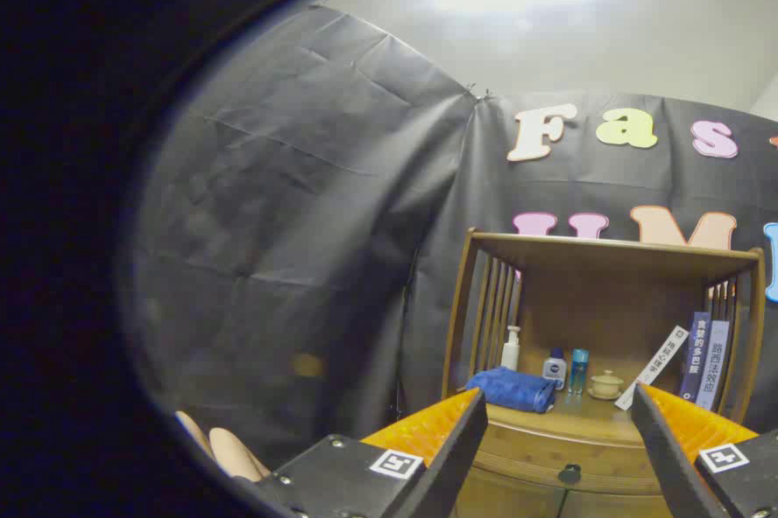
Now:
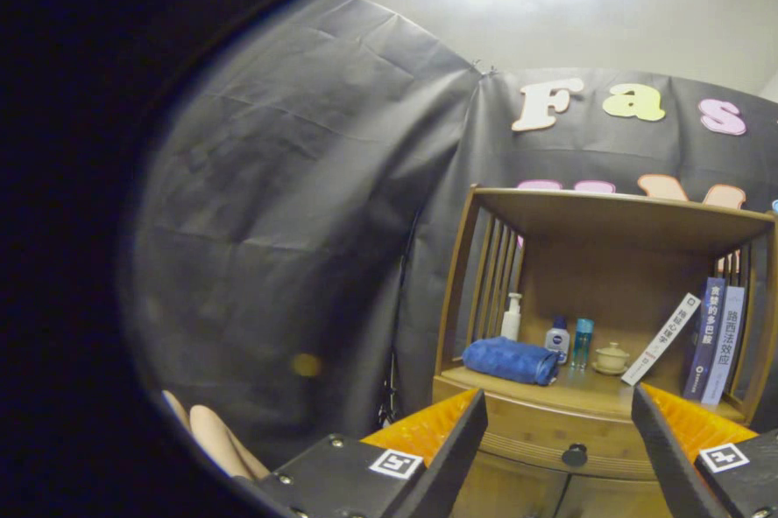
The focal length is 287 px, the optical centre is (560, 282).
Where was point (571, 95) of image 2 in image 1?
[565, 122]
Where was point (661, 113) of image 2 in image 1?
[653, 139]
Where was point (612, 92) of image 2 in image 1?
[606, 118]
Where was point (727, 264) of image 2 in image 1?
[716, 293]
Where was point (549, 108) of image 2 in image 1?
[544, 137]
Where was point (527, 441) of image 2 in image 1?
[527, 462]
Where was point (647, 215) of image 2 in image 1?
[637, 257]
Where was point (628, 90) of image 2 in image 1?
[621, 115]
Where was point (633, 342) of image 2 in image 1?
[627, 369]
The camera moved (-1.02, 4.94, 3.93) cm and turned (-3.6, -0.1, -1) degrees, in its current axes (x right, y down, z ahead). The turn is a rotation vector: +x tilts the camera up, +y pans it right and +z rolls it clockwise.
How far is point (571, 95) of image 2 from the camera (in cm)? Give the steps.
Match in image 1: (565, 122)
Lens distortion: too large to triangulate
Depth by eye ≈ 94.7 cm
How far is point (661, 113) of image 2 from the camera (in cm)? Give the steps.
Match in image 1: (653, 139)
Lens distortion: too large to triangulate
Depth by eye ≈ 87.4 cm
